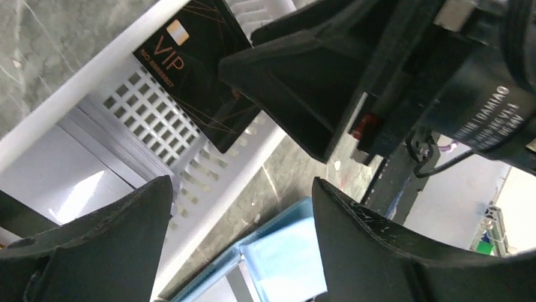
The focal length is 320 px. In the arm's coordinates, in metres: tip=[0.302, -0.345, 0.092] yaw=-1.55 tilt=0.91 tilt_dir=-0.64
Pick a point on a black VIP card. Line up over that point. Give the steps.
Black VIP card: at (200, 36)
Where the gripper would land: (171, 152)
Gap right in the image ≈ 0.009 m
Gap up in the image ≈ 0.070 m
Image right, in the arm's axes = (cos(yaw), sin(yaw)) = (cos(-1.55), sin(-1.55)) = (0.021, -1.000)
Image up, in the arm's axes = (-sin(yaw), cos(yaw)) = (1.000, 0.021)
Move = gap right · image right + gap up · image up = 0.009 · (0.021, -1.000) + 0.070 · (1.000, 0.021) = (0.070, -0.008) m
Target = tip + move = (0.302, -0.345) + (0.070, -0.008) = (0.372, -0.353) m
Length of the move = √(0.070² + (-0.008)²) = 0.070 m
Lined up to begin with (within 0.02 m)? 0.070 ≥ 0.02, so no
